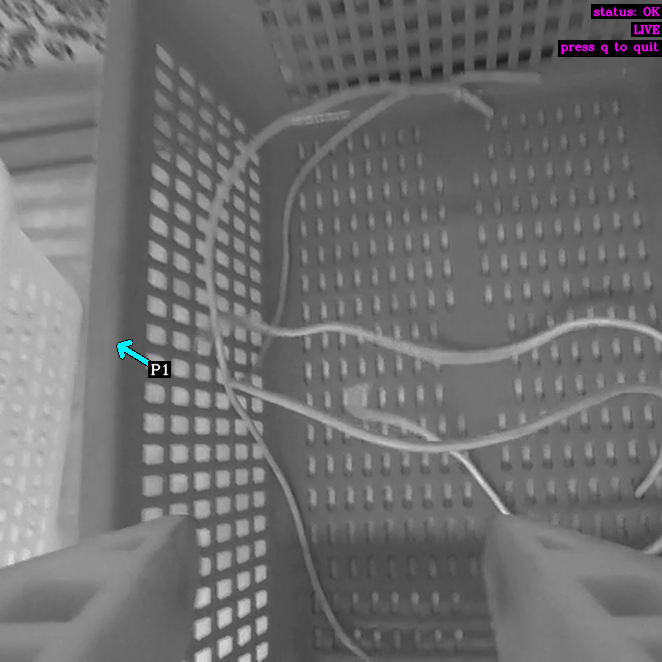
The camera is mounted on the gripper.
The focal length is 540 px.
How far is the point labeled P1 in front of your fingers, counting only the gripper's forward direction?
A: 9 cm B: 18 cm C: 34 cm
A
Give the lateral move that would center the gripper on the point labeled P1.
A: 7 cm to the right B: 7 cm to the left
B
